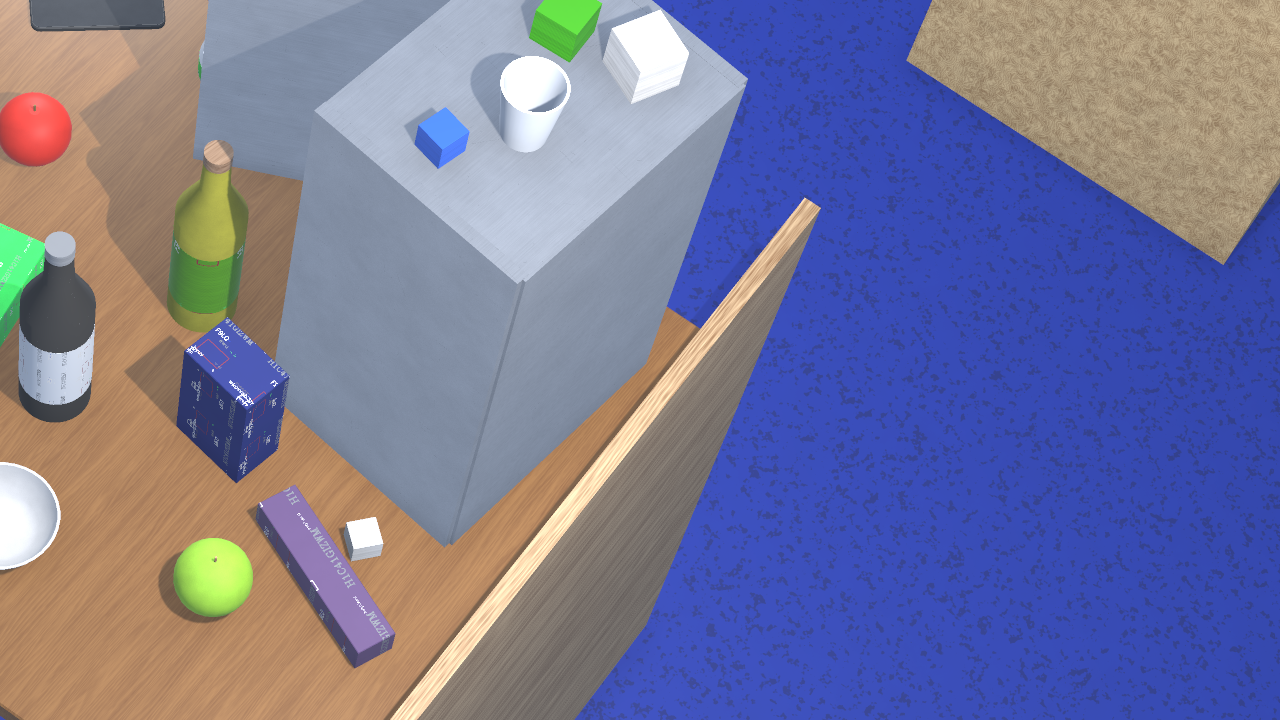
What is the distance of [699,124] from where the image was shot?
306.7 centimetres

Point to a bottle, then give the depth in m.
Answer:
[208, 245], 3.336 m

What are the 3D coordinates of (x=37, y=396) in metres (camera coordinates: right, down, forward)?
(-0.629, 0.038, 3.365)

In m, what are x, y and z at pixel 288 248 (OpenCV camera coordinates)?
(-0.388, -0.123, 3.562)

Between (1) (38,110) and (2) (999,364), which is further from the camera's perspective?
(2) (999,364)

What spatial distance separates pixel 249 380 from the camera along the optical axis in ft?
10.778

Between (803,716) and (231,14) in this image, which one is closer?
(231,14)

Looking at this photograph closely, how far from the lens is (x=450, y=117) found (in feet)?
9.780

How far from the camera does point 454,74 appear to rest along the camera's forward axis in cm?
304.6

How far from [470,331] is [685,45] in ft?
1.138

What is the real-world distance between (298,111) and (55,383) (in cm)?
40.6

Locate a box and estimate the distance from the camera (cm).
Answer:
(325, 576), 333.2 cm

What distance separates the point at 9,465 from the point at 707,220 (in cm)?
144.8

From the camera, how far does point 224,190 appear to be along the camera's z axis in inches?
129.60

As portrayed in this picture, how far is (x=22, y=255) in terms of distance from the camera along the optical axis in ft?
11.264

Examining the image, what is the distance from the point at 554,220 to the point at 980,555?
1519 millimetres

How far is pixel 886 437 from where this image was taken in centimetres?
441.5

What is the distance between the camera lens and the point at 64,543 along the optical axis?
3342mm

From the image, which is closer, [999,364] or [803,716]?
[803,716]
